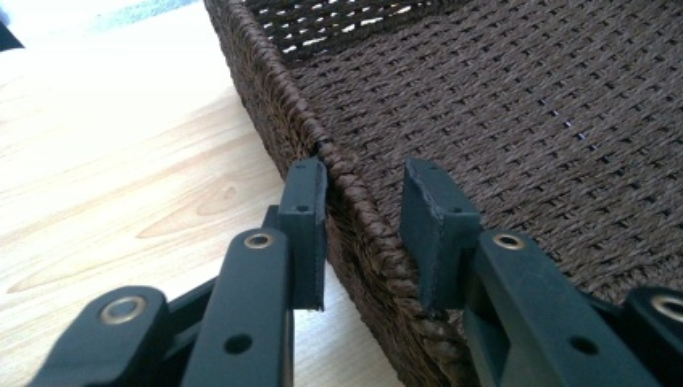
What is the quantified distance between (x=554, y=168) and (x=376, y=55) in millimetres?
148

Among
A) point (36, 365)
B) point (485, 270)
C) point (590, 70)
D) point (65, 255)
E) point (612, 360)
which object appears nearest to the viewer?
point (612, 360)

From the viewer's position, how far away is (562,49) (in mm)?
265

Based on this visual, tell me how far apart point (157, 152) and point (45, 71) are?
0.14 metres

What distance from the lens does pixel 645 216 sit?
19.6cm

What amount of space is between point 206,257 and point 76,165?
0.406 ft

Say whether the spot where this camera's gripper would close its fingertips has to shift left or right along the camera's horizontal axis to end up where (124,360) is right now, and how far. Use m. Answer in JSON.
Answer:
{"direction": "left", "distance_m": 0.041}

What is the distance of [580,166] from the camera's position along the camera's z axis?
0.21m

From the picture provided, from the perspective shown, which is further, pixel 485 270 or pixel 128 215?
pixel 128 215

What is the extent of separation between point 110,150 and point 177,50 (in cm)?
10.2

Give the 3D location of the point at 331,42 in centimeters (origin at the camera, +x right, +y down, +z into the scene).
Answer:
(-0.8, -11.5, 26.7)

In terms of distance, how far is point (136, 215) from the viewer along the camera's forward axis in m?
0.22

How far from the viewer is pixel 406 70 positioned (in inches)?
10.19

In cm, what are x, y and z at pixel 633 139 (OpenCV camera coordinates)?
(18.7, -3.5, 22.1)

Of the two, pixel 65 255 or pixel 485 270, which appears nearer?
pixel 485 270

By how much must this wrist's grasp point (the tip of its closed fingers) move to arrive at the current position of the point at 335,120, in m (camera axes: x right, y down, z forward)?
(-0.014, -0.052, 0.127)

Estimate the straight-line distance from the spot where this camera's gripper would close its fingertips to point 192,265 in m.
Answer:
0.14

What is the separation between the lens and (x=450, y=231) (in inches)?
3.10

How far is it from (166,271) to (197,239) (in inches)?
0.98

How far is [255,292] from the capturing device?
0.06m

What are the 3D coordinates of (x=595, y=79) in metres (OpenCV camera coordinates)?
(0.182, -0.082, 0.248)

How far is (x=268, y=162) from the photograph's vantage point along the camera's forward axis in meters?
0.24

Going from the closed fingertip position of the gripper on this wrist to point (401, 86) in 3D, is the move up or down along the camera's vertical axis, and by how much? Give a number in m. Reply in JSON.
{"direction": "up", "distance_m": 0.079}

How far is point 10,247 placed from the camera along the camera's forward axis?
0.22 m

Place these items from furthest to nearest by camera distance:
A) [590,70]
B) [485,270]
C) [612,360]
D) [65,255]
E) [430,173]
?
[590,70], [65,255], [430,173], [485,270], [612,360]

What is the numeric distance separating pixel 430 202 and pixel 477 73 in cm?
20.8

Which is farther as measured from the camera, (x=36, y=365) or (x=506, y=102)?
(x=506, y=102)
